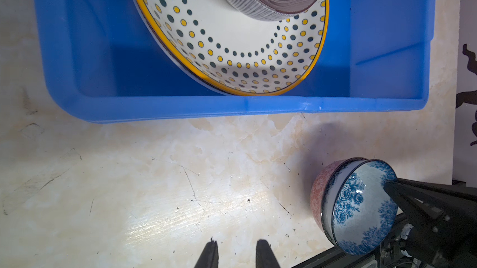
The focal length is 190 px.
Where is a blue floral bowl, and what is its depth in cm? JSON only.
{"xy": [359, 222], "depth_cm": 28.1}
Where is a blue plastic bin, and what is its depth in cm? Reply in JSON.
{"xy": [86, 16], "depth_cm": 12.0}
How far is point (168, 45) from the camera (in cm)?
13.5
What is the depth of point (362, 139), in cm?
33.9
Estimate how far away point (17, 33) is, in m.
0.153
